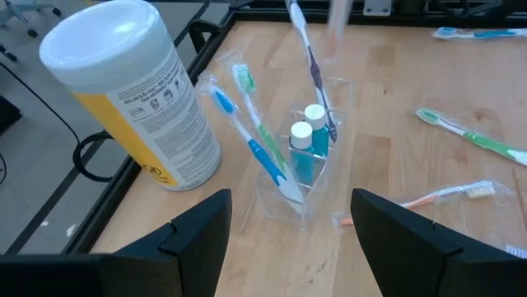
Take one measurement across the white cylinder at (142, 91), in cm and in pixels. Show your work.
Actual size ≈ 9.9 cm
Edges: (105, 128), (178, 57)
Size in the image = √((178 - 105)² + (128 - 57)²) = 102 px
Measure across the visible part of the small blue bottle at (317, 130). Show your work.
Actual size ≈ 6.0 cm
Edges: (313, 104), (322, 156)
Size in the image = √((322 - 313)² + (156 - 104)²) = 53 px
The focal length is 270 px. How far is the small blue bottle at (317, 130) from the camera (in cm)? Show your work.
Depth = focal length · actual size / size in the image = 270 · 6.0 / 53 = 30.6 cm
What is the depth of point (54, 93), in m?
2.006
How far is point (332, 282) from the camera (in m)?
0.281
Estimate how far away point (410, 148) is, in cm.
36.0
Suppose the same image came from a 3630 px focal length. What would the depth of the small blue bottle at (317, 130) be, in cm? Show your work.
Depth = focal length · actual size / size in the image = 3630 · 6.0 / 53 = 410.9 cm
